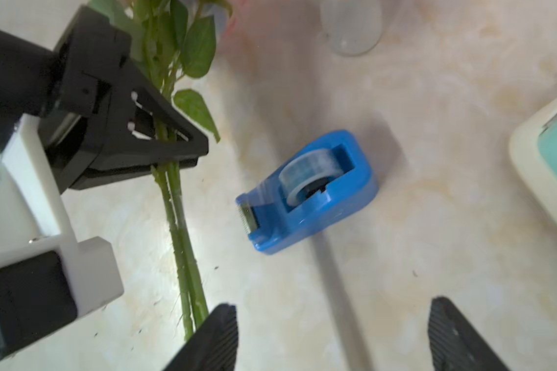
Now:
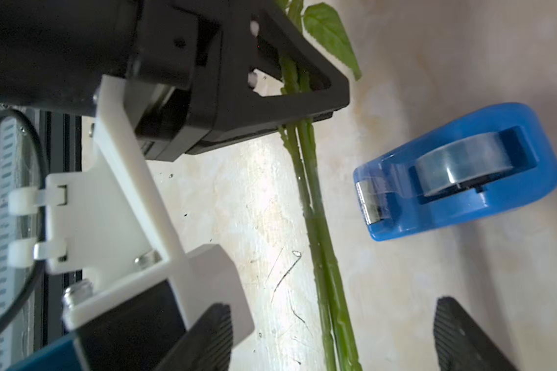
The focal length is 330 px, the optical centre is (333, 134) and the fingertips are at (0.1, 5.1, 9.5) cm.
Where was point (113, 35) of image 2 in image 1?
[35, 90]
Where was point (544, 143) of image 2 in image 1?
[359, 152]
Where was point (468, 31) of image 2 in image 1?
[318, 91]
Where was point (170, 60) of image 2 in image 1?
[78, 100]
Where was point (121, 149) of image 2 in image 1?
[32, 158]
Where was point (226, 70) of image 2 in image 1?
[112, 118]
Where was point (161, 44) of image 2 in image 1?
[74, 90]
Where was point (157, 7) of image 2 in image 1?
[73, 72]
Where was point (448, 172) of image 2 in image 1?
[297, 179]
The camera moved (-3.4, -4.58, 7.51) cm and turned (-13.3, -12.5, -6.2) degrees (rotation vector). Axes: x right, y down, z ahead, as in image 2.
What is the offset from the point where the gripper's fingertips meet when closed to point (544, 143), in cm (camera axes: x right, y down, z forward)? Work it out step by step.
Match in image 1: (359, 152)
Lens distortion: small
Without the rotation = (359, 152) rotated by (13.3, 12.5, 6.2) degrees = (437, 81)
Disparity in x = 437 - 544 = -107 px
Pixels from centre = 437 - 333 = 104 px
Depth = (focal length * move right - pixels from centre * move ahead) / disparity = (330 * (-3.4) - 104 * 7.51) / (-107) = (-1122 - 781.04) / (-107) = -1903.04 / (-107) = 17.8 cm
Right of the camera = (x - centre x) * depth / focal length = (544 - 333) * 17.8 / 330 = 11.4 cm
Down from the camera = (y - centre y) * depth / focal length = (143 - 134) * 17.8 / 330 = 0.5 cm
From the fingertips = (right, down, depth) - fingertips = (11.4, 0.5, 17.8) - (0.1, 5.1, 9.5) = (11.3, -4.6, 8.3) cm
If I closed now, would that point be between the fingertips? no
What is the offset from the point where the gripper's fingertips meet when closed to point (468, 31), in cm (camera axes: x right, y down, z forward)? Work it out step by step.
Match in image 1: (318, 91)
Lens distortion: small
Without the rotation = (318, 91) rotated by (13.3, 12.5, 6.2) degrees = (402, 10)
Disparity in x = 402 - 468 = -66 px
Pixels from centre = 402 - 333 = 69 px
Depth = (focal length * move right - pixels from centre * move ahead) / disparity = (330 * (-3.4) - 69 * 7.51) / (-66) = (-1122 - 518.19) / (-66) = -1640.19 / (-66) = 24.9 cm
Right of the camera ≈ 10.2 cm
Down from the camera ≈ -7.2 cm
From the fingertips = (right, down, depth) - fingertips = (10.2, -7.2, 24.9) - (0.1, 5.1, 9.5) = (10.1, -12.3, 15.4) cm
If I closed now, would that point be between the fingertips? no
